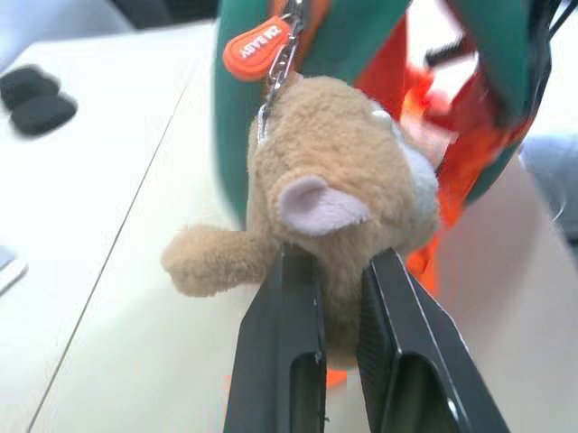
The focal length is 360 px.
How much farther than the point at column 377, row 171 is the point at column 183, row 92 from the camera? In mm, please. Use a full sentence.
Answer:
Relative to the camera, the point at column 183, row 92 is deeper than the point at column 377, row 171 by 429 mm.
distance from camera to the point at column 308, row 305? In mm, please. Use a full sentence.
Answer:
The z-distance from the camera to the point at column 308, row 305 is 64 mm.
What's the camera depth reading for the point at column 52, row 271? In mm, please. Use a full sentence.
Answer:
Measured from the camera, the point at column 52, row 271 is 339 mm away.
